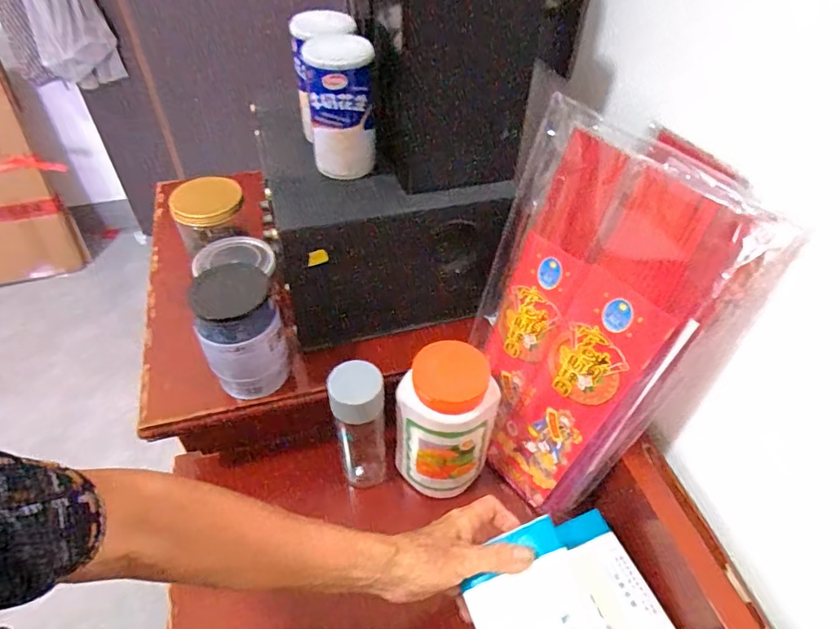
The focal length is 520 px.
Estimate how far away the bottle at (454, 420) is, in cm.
55.7
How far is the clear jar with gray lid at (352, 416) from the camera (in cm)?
57.7
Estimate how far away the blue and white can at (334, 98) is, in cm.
52.9
